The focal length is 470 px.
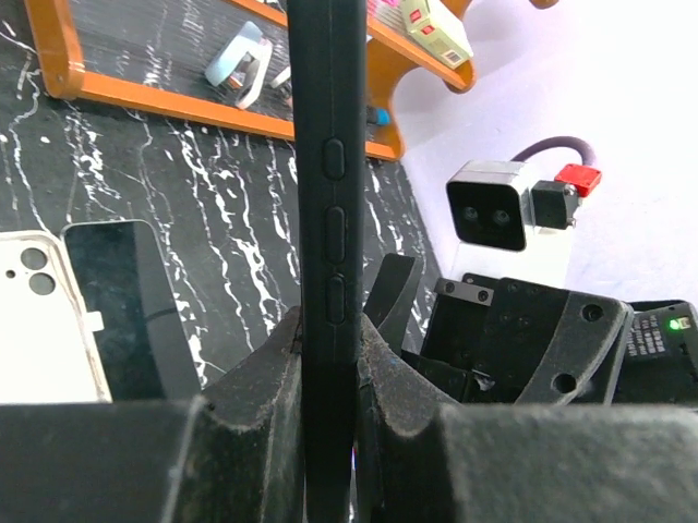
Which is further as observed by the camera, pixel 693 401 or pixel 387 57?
pixel 387 57

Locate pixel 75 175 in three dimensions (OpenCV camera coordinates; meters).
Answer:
(-0.200, -0.063, 0.338)

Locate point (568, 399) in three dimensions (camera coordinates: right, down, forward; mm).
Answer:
(83, 52, 179)

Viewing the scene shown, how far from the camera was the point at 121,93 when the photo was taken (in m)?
0.36

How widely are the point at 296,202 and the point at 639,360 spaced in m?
0.37

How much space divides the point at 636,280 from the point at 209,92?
1.958 ft

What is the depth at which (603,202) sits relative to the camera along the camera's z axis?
665mm

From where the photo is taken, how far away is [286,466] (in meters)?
0.08

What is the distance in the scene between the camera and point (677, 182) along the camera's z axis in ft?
2.01

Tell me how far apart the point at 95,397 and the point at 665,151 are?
0.70m

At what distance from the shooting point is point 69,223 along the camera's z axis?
32.3 centimetres

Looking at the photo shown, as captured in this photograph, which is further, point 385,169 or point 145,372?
point 385,169

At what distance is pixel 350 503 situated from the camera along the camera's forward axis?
0.11 m

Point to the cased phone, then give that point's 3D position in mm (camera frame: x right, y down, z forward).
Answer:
(325, 163), at (-4, -16, 79)

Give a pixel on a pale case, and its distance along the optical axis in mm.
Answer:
(3,316), 270 mm

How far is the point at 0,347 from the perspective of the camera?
264 millimetres

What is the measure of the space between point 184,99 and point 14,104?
0.14 metres

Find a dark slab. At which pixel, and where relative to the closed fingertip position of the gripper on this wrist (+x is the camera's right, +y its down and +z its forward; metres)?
[129, 311], offset (-0.150, 0.016, 0.181)

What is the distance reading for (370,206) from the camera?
65.9 cm
